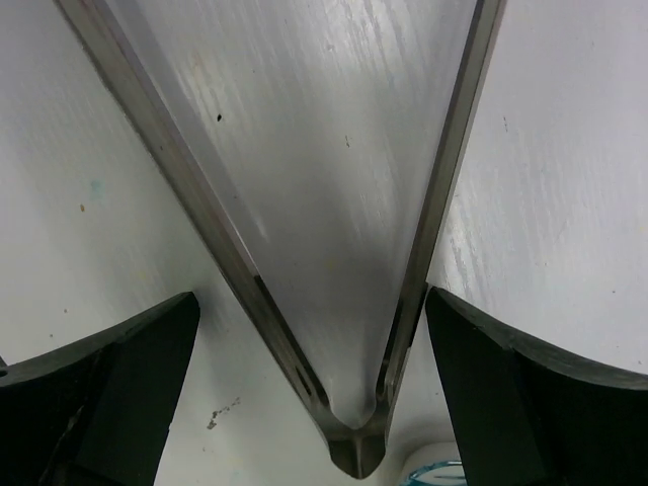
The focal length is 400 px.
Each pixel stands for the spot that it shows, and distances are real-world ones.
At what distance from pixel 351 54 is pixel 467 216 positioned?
0.208 ft

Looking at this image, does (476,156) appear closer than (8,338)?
Yes

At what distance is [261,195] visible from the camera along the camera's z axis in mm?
134

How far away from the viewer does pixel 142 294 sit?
0.489 ft

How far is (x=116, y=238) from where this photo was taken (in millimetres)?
142

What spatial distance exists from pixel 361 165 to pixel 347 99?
0.068 feet

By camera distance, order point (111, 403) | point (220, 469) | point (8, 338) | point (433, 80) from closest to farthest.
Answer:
point (111, 403) → point (433, 80) → point (8, 338) → point (220, 469)

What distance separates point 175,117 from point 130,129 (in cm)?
1.6

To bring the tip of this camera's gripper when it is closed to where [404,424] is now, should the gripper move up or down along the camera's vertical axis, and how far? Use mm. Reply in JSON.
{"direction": "down", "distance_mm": 55}

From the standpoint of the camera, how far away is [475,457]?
103 millimetres

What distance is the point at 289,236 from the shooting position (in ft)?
0.456

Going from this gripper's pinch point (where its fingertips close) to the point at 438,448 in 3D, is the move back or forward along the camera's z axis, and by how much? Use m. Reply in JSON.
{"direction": "forward", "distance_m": 0.019}

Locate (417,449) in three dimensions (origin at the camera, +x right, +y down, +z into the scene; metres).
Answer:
(0.039, 0.087, 0.171)

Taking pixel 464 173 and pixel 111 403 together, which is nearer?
pixel 111 403

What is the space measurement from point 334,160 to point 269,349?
0.077m

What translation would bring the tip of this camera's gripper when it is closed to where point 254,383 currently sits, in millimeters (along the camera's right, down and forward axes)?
(-24, 36, 12)

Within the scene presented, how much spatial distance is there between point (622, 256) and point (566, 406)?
10.0cm

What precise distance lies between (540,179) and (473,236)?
28 mm

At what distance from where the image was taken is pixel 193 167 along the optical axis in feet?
0.432

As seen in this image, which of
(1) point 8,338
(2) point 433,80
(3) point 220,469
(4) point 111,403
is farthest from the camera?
(3) point 220,469

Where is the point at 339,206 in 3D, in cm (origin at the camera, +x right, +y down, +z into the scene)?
(0.5, -1.3, 13.5)

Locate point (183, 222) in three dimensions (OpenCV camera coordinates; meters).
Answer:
(-0.049, -0.008, 0.139)

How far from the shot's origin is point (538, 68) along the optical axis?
0.118 m

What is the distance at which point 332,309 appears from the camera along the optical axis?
0.486 ft

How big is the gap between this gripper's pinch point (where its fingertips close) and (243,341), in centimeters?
3.3

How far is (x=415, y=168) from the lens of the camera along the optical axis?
5.09 inches
